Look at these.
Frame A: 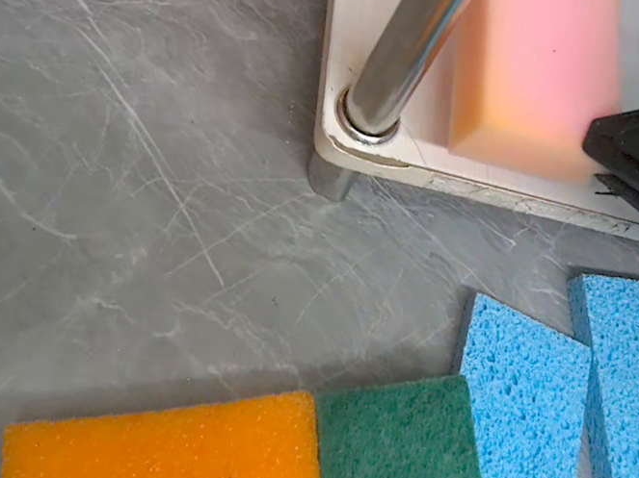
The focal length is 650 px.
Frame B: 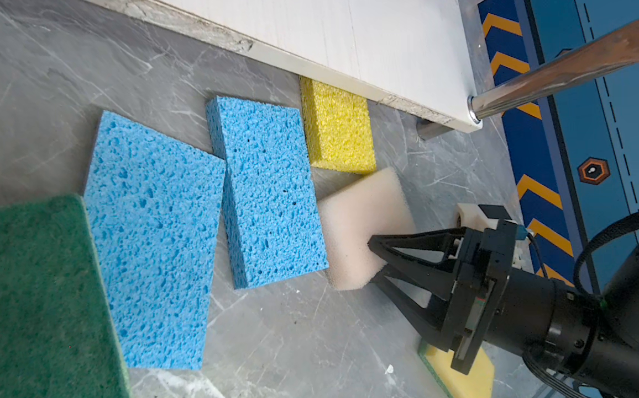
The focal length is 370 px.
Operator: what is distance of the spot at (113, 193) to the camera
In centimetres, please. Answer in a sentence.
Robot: The camera is 18.6 centimetres from the spot at (113, 193).
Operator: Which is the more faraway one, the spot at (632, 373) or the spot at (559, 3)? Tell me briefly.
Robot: The spot at (559, 3), I'd say.
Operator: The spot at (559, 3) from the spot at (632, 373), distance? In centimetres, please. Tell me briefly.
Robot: About 72.4 centimetres.
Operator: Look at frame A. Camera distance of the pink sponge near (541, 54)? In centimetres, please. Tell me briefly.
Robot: Roughly 25.9 centimetres from the viewpoint.
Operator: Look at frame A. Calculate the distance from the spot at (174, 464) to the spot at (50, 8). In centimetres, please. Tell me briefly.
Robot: Around 21.8 centimetres, point to point.
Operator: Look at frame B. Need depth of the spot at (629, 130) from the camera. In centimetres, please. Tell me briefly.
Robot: 66.3 centimetres, roughly.
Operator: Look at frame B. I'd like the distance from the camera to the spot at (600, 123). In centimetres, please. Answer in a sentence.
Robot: Its depth is about 69.0 centimetres.
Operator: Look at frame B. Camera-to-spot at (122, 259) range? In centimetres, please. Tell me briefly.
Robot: 18.2 centimetres, roughly.
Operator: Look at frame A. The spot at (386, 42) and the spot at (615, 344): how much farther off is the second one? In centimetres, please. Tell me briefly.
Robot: Roughly 10.3 centimetres farther from the camera.
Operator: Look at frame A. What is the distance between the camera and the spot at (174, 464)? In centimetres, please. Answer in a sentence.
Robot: It's 26.7 centimetres away.
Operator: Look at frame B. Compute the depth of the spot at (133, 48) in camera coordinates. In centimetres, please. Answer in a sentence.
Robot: That's 22.6 centimetres.
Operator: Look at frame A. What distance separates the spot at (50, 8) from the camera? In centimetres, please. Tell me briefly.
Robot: About 34.6 centimetres from the camera.
